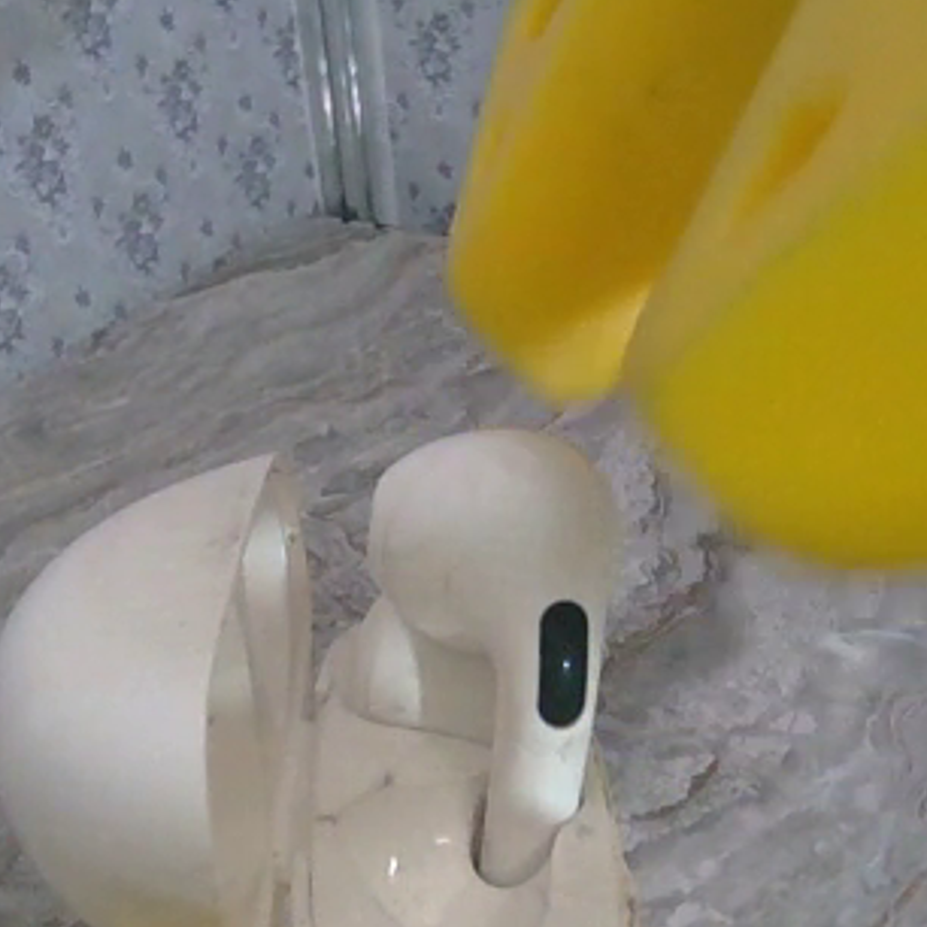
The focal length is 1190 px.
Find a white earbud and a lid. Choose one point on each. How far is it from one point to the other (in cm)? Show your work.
White earbud: pixel (495, 525), depth ≈ 7.4 cm
Lid: pixel (152, 661), depth ≈ 6.4 cm
Gap in the image plane ≈ 2.0 cm
Depth gap = 7.4 − 6.4 = 1.0 cm
Total distance = √(gap in the image plane² + depth gap²) = √(2.0² + 1.0²) = 2.2 cm
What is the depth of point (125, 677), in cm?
6.3
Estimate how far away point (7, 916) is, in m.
0.373
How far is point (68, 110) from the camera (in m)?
0.666
